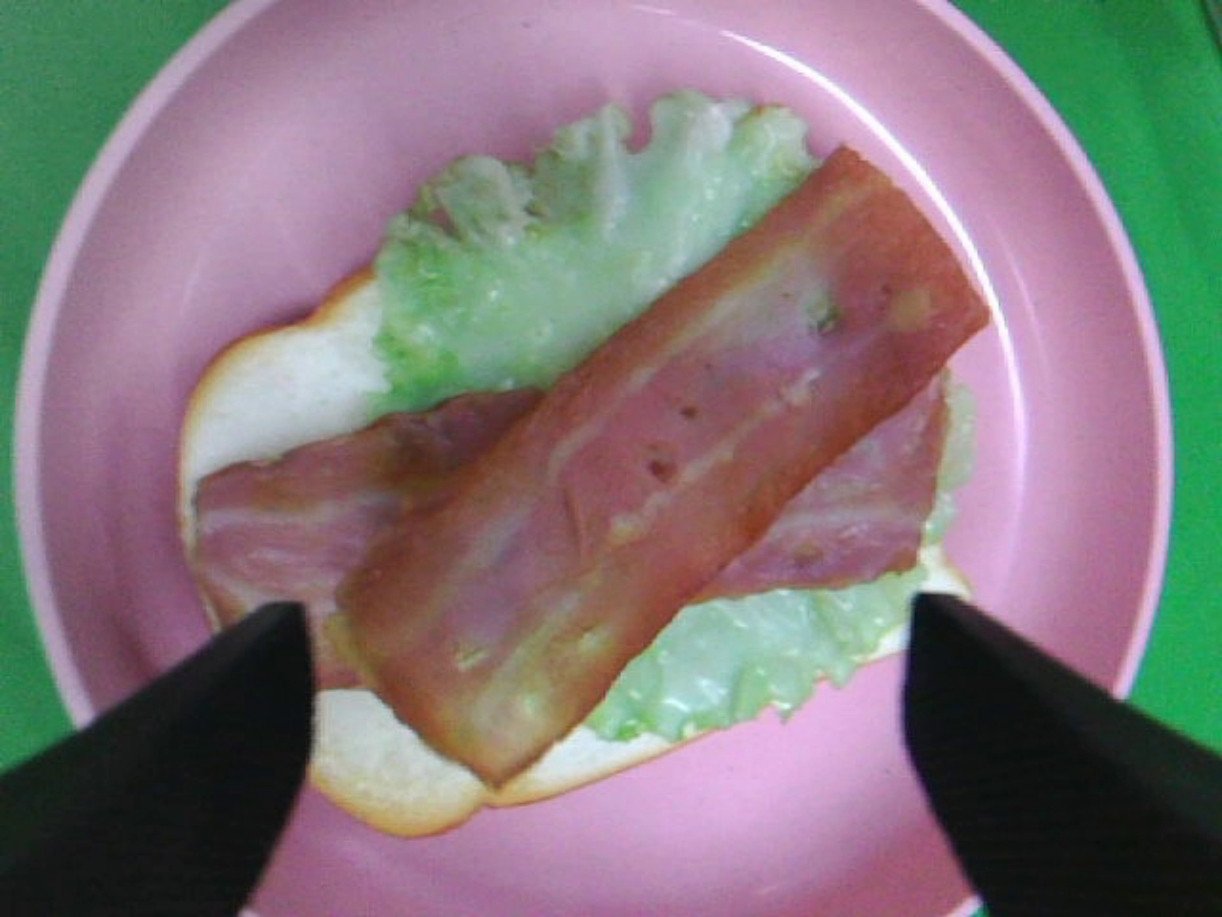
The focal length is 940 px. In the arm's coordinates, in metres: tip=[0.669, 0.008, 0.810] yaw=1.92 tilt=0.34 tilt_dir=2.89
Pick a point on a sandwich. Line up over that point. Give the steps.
Sandwich: at (596, 476)
Where the gripper would land: (573, 610)
Error right in the image ≈ 0.003 m
Error up in the image ≈ 0.021 m
Image right, in the arm's axes = (cos(yaw), sin(yaw)) = (cos(1.92), sin(1.92)) = (-0.342, 0.940)
Image up, in the arm's axes = (-sin(yaw), cos(yaw)) = (-0.940, -0.342)
Move = error right · image right + error up · image up = 0.003 · (-0.342, 0.940) + 0.021 · (-0.940, -0.342) = (-0.021, -0.004) m
Goal = tip + move = (0.669, 0.008) + (-0.021, -0.004) = (0.648, 0.004) m
Distance to move = √((-0.021)² + (-0.004)²) = 0.021 m
Lined up before moving (within 0.02 m)? 0.021 ≥ 0.02, so no
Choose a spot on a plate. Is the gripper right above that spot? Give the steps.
Plate: at (249, 182)
Where the gripper would land: (573, 610)
Error right in the image ≈ -0.053 m
Error up in the image ≈ 0.068 m
Image right, in the arm's axes = (cos(yaw), sin(yaw)) = (cos(1.92), sin(1.92)) = (-0.342, 0.940)
Image up, in the arm's axes = (-sin(yaw), cos(yaw)) = (-0.940, -0.342)
Move = error right · image right + error up · image up = -0.053 · (-0.342, 0.940) + 0.068 · (-0.940, -0.342) = (-0.046, -0.073) m
Goal = tip + move = (0.669, 0.008) + (-0.046, -0.073) = (0.623, -0.065) m
Distance to move = √((-0.046)² + (-0.073)²) = 0.086 m
Lined up (within 0.02 m)? 0.086 ≥ 0.02, so no
